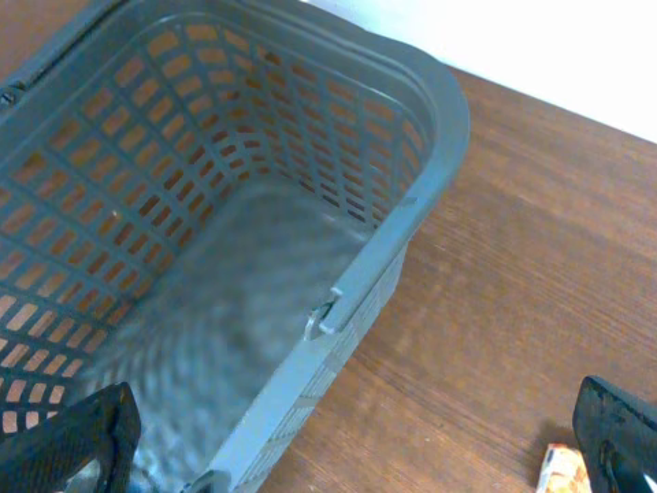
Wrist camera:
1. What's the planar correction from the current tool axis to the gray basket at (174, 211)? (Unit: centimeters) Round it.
Left 20 cm; down 10 cm.
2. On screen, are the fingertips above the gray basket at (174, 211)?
No.
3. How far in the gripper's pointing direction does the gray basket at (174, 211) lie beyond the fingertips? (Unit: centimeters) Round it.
Roughly 37 cm.
